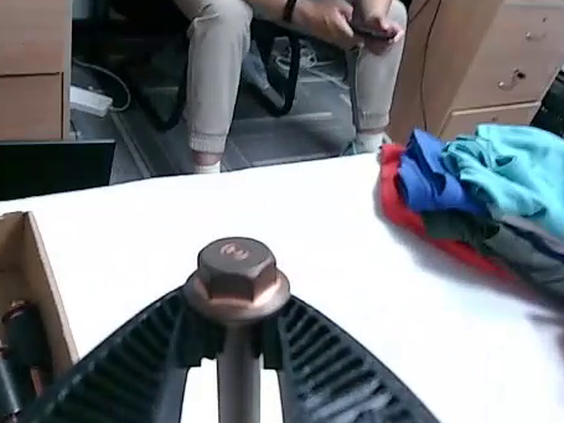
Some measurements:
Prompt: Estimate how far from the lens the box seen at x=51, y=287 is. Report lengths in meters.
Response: 0.315 m

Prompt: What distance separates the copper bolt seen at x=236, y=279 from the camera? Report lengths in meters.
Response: 0.117 m

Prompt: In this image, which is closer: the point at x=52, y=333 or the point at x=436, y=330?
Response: the point at x=52, y=333

